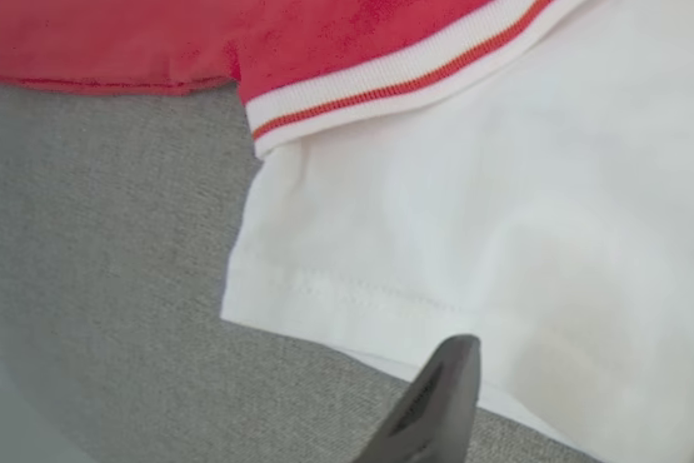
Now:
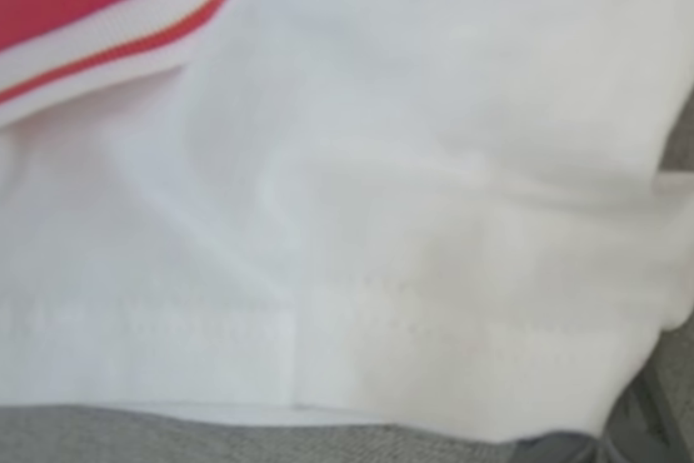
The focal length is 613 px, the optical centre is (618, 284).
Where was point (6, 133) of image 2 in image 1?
[298, 142]
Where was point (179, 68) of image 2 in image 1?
[419, 110]
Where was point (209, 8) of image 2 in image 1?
[446, 70]
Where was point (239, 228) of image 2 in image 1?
[470, 223]
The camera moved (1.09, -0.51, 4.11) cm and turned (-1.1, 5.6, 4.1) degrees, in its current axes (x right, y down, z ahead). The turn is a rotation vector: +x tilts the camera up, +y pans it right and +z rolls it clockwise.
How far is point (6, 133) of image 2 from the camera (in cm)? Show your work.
Match in image 1: (298, 142)
Lens distortion: too large to triangulate
Estimated depth ≈ 10.5 cm
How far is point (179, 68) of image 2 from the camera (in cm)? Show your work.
Match in image 1: (419, 110)
Lens distortion: too large to triangulate
Estimated depth ≈ 10.1 cm
